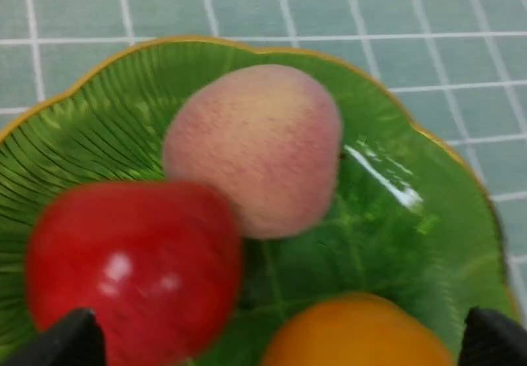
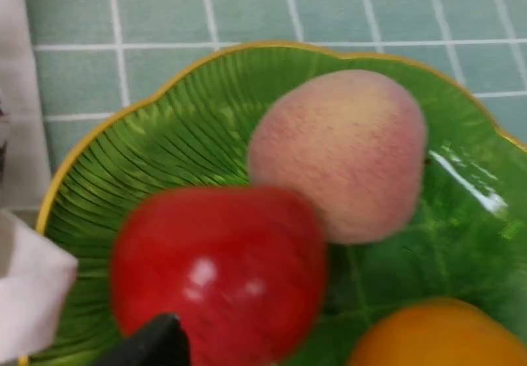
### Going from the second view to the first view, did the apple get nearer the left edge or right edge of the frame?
left edge

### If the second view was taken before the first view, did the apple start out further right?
yes

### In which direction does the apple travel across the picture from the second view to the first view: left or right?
left

